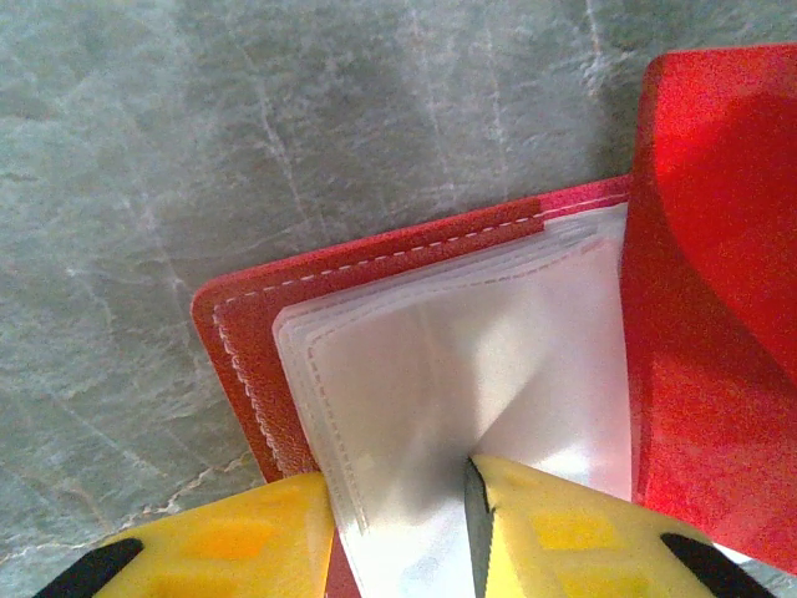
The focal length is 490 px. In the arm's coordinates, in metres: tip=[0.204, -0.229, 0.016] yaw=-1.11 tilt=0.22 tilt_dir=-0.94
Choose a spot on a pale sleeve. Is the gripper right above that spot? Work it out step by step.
Pale sleeve: at (473, 374)
Spot straight below the gripper: (398, 481)
Gap right in the image ≈ 0.013 m
Gap up in the image ≈ 0.025 m
Image right, in the arm's axes = (cos(yaw), sin(yaw)) = (cos(-1.11), sin(-1.11)) = (0.445, -0.896)
Image up, in the arm's axes = (-sin(yaw), cos(yaw)) = (0.896, 0.445)
Move = gap right × image right + gap up × image up = 0.013 × (0.445, -0.896) + 0.025 × (0.896, 0.445) = (0.028, -0.001) m
Target = tip + move = (0.204, -0.229) + (0.028, -0.001) = (0.232, -0.230) m
Length of the move = √(0.028² + (-0.001)²) = 0.028 m
Lined up (within 0.02 m)? 0.028 ≥ 0.02, so no
